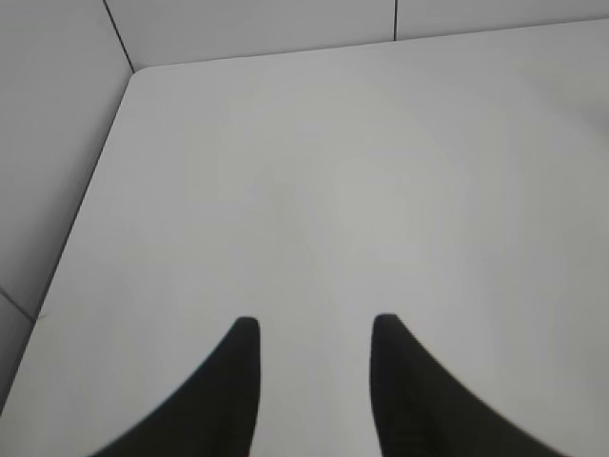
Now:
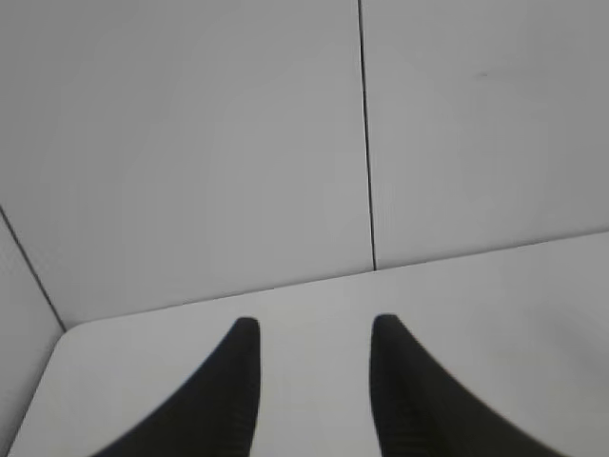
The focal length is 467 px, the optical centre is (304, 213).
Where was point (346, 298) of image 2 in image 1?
[369, 59]
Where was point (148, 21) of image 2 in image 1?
out of view
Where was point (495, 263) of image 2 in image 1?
[503, 36]
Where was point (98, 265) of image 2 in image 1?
[159, 12]
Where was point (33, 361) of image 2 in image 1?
[112, 90]
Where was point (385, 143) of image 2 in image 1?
out of view
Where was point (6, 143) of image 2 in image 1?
out of view
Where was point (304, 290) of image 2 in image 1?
[333, 53]
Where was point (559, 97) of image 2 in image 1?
out of view
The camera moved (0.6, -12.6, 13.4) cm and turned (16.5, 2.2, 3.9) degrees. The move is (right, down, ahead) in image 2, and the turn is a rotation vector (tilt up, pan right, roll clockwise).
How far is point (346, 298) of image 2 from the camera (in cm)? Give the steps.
In image 1: (369, 59)
Lens distortion: small
Corrected for the turn = (369, 59) rotated by (-16.5, -2.2, -3.9) degrees = (342, 196)
Parallax in y = 196 - 298 = -102 px
Pixels from centre = 196 - 213 = -17 px
Depth = (focal length * move down - pixels from centre * move ahead) / parallax = (467 * (-12.6) - (-17) * 13.4) / (-102) = (-5884.2 - (-227.8)) / (-102) = -5656.4 / (-102) = 55.5 cm
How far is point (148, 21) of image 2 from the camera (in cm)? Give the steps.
In image 1: out of view, so can't triangulate
Estimated depth ≈ 43.3 cm
